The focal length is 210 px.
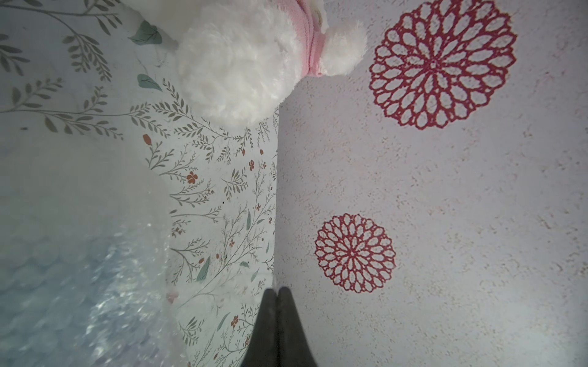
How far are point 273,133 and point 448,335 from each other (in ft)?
1.627

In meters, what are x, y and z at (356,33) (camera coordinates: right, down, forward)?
(0.082, -0.149, 0.220)

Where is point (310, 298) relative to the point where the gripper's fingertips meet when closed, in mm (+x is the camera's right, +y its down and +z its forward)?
(77, 226, 423)

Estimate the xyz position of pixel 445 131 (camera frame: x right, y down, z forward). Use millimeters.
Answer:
(296, -84, 366)

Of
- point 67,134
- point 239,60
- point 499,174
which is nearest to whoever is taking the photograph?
point 239,60

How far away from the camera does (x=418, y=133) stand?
38.5 centimetres

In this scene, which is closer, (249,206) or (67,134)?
(67,134)

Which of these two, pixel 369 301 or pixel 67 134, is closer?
pixel 67 134

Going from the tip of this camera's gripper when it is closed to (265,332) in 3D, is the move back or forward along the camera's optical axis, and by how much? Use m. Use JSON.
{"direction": "back", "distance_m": 0.029}

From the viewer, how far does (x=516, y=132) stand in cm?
32.5

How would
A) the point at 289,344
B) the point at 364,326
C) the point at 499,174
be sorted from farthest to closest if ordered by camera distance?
the point at 364,326, the point at 499,174, the point at 289,344

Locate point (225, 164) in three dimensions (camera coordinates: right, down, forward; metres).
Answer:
(-0.074, -0.022, 0.282)

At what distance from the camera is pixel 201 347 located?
276mm

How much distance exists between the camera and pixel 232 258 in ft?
1.035

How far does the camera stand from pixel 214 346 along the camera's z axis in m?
0.304

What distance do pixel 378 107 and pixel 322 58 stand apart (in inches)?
8.90

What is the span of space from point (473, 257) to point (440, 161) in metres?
0.170

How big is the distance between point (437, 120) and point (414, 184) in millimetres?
115

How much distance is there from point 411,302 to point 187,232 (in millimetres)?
453

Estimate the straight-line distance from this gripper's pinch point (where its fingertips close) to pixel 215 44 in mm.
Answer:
129

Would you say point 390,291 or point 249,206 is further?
point 390,291

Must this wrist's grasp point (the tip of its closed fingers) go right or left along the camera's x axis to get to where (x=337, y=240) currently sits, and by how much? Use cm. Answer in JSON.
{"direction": "right", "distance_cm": 13.2}

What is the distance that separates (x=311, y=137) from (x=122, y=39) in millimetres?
374

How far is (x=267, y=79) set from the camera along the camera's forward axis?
0.131 meters

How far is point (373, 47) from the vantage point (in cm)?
40.4

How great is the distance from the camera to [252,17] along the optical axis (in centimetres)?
12.4

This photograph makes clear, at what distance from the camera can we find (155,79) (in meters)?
0.188
